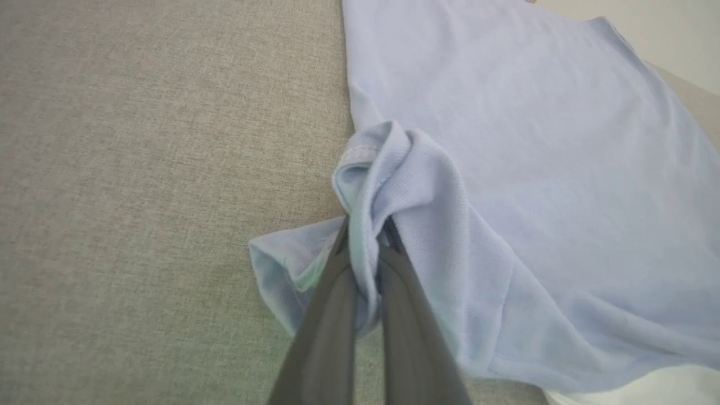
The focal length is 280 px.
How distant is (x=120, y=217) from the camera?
4.84 inches

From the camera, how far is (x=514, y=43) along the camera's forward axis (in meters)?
0.25

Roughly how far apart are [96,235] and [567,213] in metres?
0.27

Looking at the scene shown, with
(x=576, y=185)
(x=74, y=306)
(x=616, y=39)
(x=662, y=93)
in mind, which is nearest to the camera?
(x=74, y=306)

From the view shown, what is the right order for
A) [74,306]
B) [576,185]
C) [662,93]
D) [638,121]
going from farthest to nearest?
[662,93]
[638,121]
[576,185]
[74,306]

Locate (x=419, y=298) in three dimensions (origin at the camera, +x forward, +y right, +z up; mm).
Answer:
(66, 15, -26)

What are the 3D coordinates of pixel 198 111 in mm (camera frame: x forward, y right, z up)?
(150, -89, 45)

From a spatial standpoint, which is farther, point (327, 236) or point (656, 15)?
point (656, 15)

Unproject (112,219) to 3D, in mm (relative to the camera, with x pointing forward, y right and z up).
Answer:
(122, -114, -13)

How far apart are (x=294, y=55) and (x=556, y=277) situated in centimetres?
21.6

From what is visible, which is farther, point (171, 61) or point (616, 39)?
point (616, 39)

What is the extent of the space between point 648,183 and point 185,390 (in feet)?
1.12

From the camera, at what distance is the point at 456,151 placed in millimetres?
179

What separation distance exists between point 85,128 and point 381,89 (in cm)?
16.8

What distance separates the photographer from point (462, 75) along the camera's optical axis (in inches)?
8.24

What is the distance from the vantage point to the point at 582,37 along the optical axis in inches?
12.32

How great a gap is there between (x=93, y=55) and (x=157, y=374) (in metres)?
0.18

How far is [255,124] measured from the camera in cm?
15.5

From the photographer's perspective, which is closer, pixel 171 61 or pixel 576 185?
pixel 171 61

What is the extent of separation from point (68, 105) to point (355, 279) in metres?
0.18

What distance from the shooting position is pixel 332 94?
0.573 ft

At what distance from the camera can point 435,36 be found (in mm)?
226

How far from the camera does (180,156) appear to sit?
13.9 centimetres
